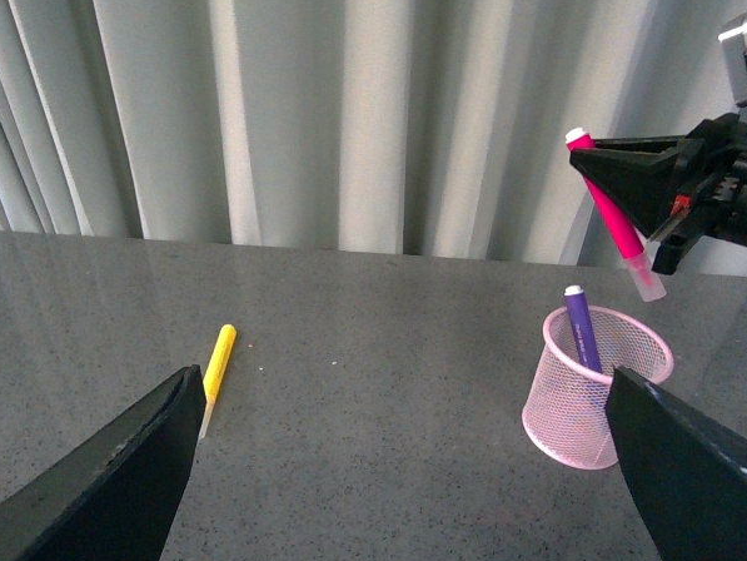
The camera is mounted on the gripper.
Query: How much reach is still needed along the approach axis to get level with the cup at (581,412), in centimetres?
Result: 18.3
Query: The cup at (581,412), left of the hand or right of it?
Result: right
